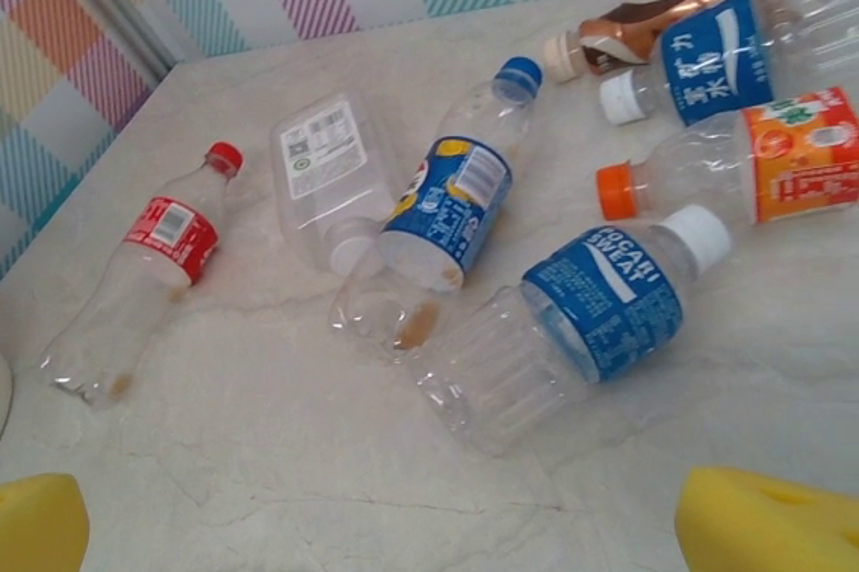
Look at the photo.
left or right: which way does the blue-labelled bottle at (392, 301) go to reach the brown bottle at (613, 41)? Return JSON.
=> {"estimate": "right"}
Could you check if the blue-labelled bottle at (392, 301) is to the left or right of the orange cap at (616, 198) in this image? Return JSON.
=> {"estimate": "left"}
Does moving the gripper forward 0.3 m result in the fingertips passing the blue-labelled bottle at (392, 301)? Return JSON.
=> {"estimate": true}
